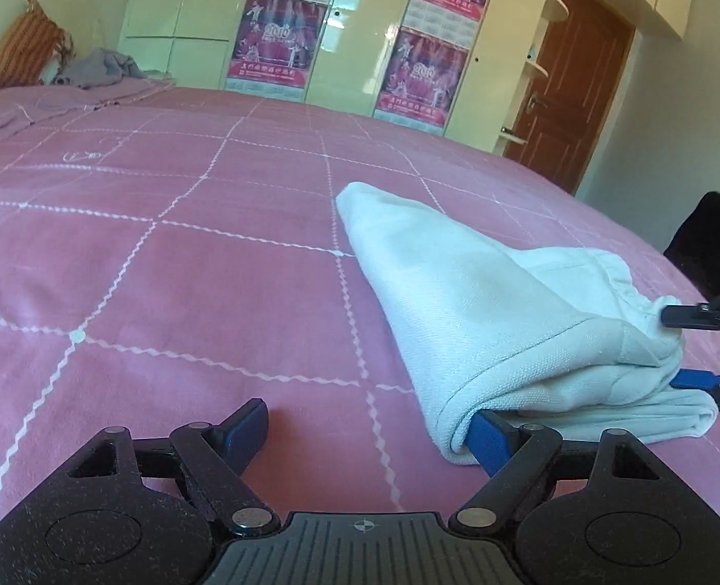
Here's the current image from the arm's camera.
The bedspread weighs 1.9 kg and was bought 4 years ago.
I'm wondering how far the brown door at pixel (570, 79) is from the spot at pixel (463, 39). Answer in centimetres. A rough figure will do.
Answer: 128
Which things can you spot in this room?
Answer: A bed, folded pale cloth, posters, cabinets, a door and a gripper
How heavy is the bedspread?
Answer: 1.9 kg
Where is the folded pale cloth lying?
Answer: It is lying on the pink bedspread.
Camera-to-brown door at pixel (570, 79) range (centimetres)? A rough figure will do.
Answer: 233
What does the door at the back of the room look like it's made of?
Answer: It looks like it is made of wood.
